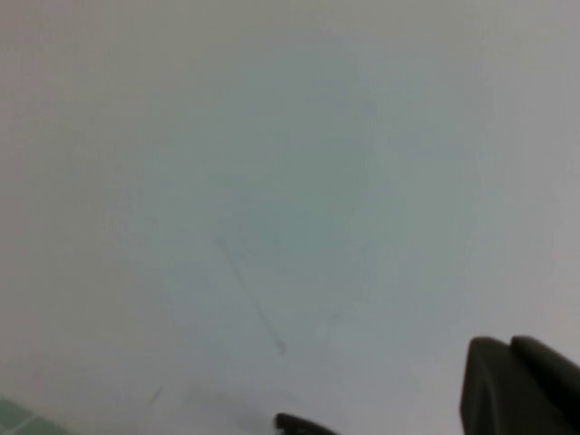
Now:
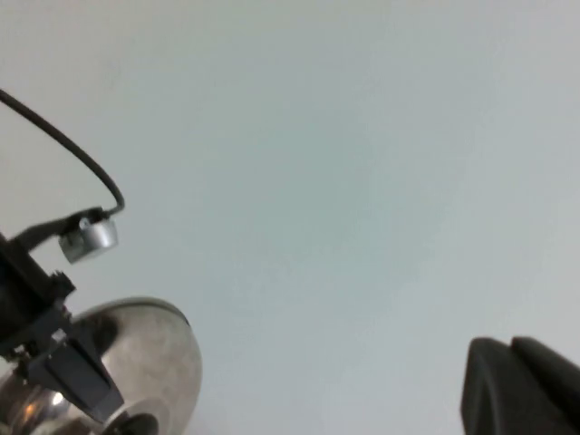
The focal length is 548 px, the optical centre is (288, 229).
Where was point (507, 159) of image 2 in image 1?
out of view
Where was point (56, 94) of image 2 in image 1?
out of view
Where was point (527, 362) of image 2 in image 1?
on the gripper
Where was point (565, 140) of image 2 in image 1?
out of view
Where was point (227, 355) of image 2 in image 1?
out of view
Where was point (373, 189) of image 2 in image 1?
out of view
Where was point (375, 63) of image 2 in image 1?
out of view
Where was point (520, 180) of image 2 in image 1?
out of view
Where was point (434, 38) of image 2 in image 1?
out of view
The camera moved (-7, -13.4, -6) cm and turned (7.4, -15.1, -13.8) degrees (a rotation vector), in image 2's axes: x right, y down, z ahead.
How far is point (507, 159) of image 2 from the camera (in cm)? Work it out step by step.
Same point in image 1: out of view, so can't triangulate
Depth: about 53.7 cm
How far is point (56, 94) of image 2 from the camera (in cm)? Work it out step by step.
Same point in image 1: out of view, so can't triangulate
Depth: about 70.4 cm
